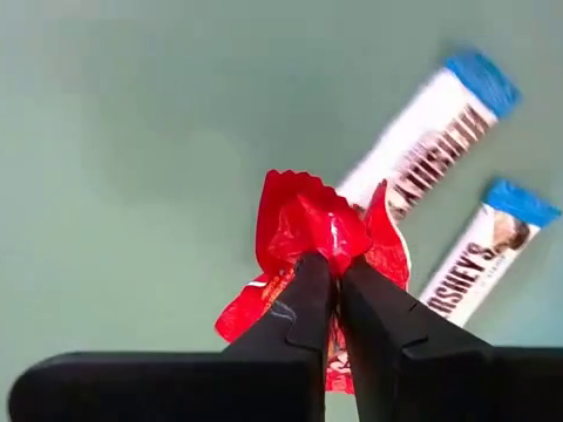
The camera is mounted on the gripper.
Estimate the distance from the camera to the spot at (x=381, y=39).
14.1 centimetres
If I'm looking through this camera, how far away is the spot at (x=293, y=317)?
6.9 centimetres
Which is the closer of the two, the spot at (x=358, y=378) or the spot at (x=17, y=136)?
the spot at (x=358, y=378)
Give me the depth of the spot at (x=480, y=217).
17.5 centimetres
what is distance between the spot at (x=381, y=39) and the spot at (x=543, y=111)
7.9 centimetres
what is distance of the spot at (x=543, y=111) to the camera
15.6 centimetres
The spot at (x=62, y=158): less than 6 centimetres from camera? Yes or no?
no
